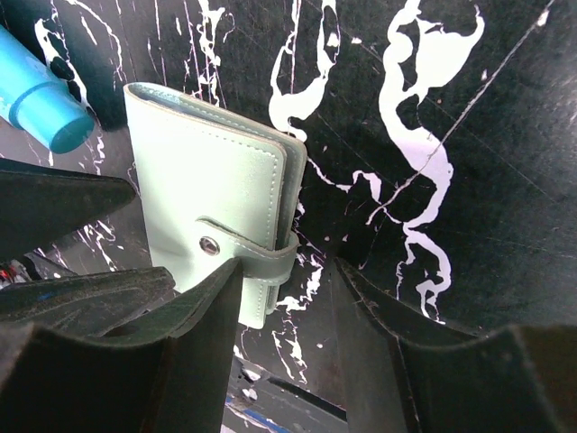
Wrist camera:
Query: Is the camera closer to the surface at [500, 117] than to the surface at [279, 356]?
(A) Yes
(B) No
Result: (A)
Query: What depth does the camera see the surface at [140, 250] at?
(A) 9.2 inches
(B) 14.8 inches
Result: (A)
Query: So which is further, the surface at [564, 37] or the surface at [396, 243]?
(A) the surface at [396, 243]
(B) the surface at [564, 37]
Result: (A)
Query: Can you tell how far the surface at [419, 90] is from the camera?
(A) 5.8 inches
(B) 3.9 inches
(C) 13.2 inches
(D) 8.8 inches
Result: (B)
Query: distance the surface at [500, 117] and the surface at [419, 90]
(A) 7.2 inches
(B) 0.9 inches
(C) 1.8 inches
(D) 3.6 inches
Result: (B)
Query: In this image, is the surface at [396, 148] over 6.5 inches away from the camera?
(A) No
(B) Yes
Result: (A)
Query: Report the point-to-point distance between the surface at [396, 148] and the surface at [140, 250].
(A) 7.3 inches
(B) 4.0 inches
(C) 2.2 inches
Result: (A)
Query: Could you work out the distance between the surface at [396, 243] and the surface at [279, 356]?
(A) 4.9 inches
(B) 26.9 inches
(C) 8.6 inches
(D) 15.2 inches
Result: (A)
